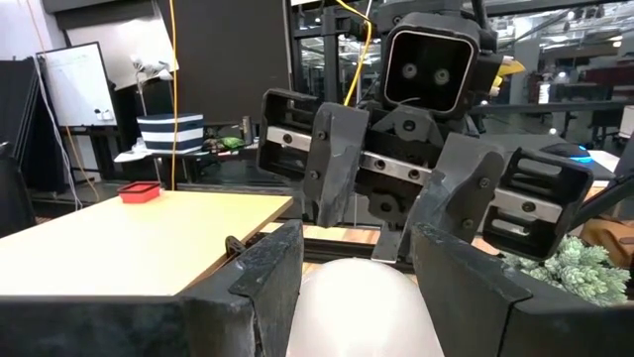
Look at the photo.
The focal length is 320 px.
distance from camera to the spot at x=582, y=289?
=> about 0.40 metres
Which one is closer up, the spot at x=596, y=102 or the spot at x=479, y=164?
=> the spot at x=479, y=164
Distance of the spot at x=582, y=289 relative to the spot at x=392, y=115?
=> about 0.41 metres
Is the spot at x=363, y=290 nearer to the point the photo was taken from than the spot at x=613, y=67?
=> yes
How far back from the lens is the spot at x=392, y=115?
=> about 0.18 metres
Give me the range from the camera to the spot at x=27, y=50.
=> about 3.06 metres
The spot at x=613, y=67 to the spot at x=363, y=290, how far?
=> about 4.35 metres
